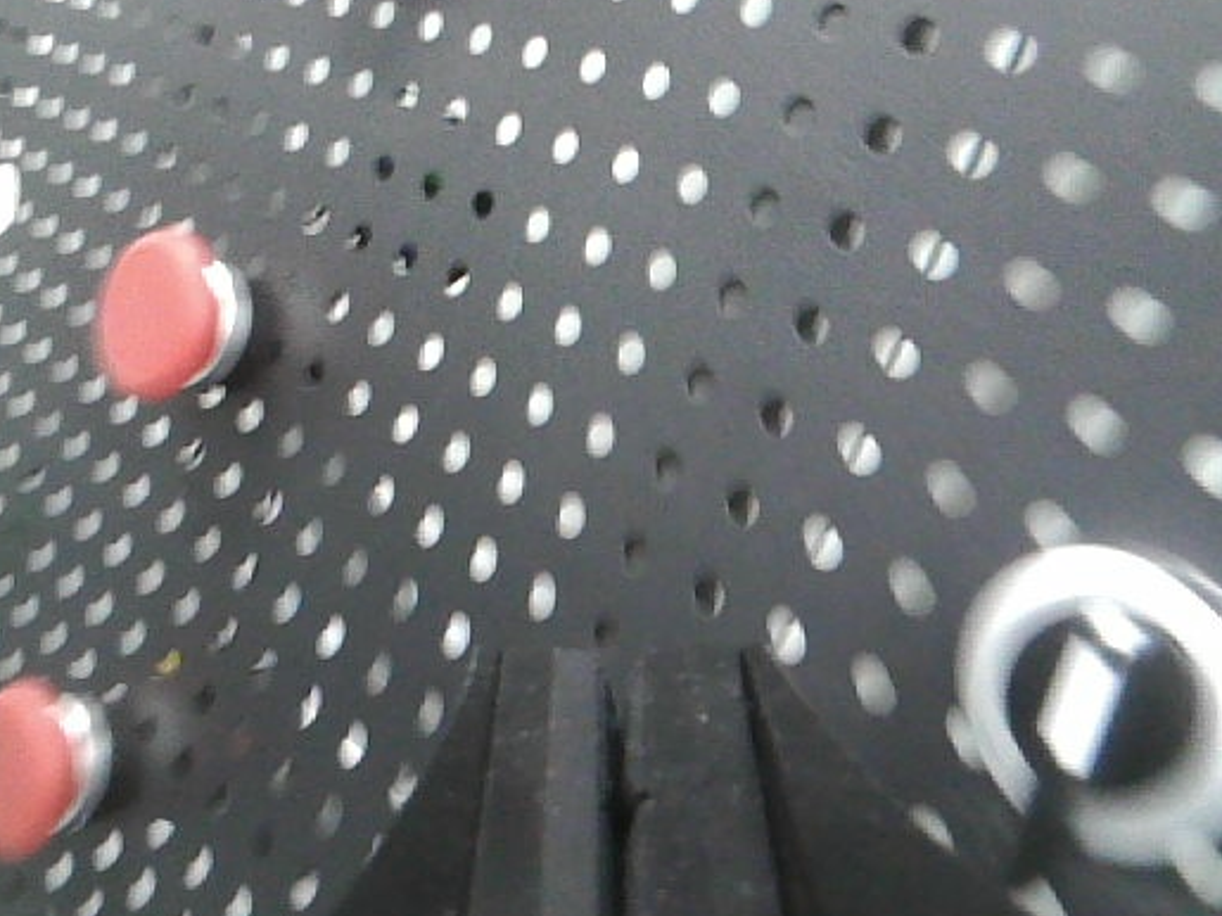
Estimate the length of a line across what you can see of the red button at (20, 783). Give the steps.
Actual size ≈ 4.4 cm
Edge pixels: (20, 679), (20, 860)
Size in the image = 860 − 679 = 181 px
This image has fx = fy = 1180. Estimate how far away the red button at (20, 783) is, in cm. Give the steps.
Depth = focal length × actual size ÷ size in the image = 1180 × 4.4 ÷ 181 = 28.7 cm
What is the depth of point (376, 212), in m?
0.258
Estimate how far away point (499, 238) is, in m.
0.236
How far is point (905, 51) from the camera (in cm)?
19.1
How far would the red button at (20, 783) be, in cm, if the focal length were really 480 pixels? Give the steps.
Depth = focal length × actual size ÷ size in the image = 480 × 4.4 ÷ 181 = 11.7 cm
